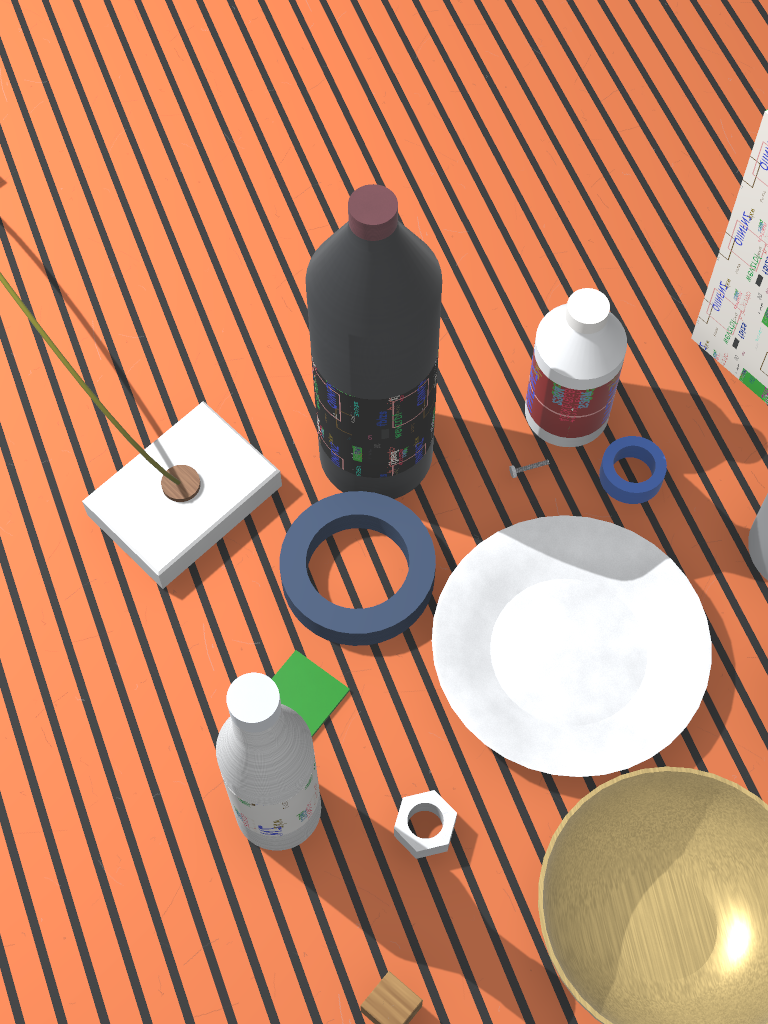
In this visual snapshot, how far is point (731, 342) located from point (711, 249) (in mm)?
118

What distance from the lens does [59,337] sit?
4.144ft

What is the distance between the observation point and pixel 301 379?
49.04 inches

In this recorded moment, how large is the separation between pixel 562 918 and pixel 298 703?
23.9 cm

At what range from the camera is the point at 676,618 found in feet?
3.74

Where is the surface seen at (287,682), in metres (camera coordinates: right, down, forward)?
(-0.069, 0.123, 1.130)

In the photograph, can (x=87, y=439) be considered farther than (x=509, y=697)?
Yes

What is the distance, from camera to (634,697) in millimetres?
1124

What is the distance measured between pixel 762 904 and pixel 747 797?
77 millimetres

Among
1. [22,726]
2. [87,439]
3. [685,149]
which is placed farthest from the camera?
[685,149]

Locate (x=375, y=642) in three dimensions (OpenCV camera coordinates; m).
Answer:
(-0.006, 0.095, 1.145)

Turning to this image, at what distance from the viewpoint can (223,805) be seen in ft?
3.59

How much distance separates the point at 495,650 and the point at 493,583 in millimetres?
50

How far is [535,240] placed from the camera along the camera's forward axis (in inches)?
51.35

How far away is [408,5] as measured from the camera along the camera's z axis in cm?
141.8

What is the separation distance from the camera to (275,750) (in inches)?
36.62

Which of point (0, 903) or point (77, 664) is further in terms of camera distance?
point (77, 664)
